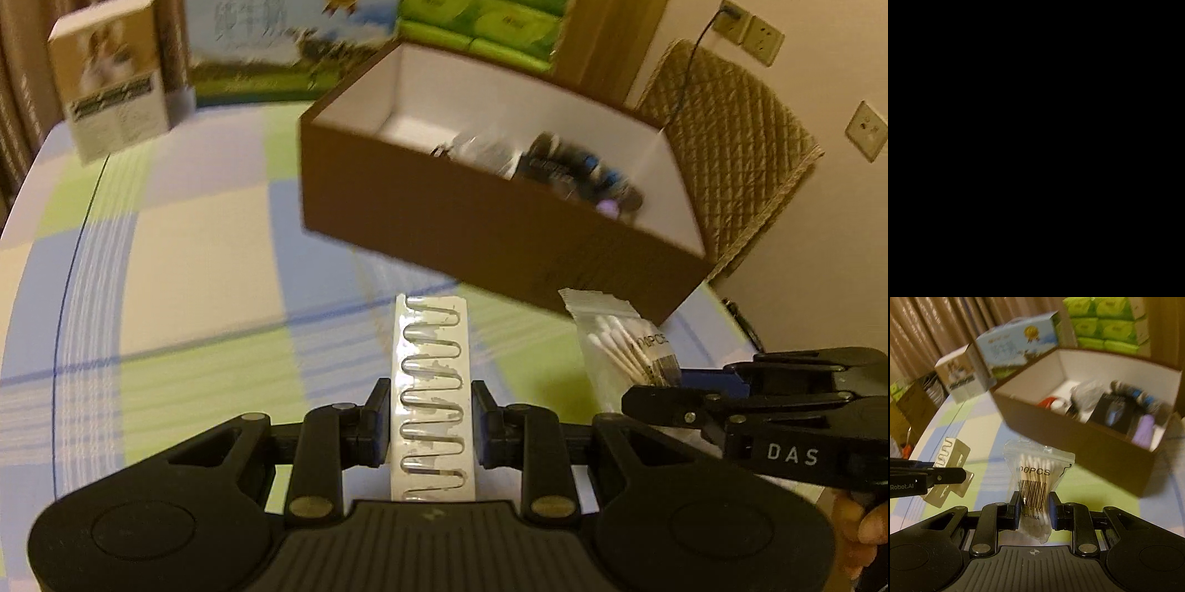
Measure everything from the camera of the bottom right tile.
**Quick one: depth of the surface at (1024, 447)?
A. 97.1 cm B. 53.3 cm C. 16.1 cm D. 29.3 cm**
C. 16.1 cm

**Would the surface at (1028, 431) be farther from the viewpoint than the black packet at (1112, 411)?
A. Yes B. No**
A. Yes

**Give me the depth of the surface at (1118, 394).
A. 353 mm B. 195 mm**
A. 353 mm

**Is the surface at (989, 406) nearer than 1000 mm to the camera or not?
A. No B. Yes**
B. Yes

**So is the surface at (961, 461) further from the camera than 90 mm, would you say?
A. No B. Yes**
B. Yes

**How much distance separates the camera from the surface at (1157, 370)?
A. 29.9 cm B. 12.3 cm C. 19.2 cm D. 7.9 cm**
A. 29.9 cm

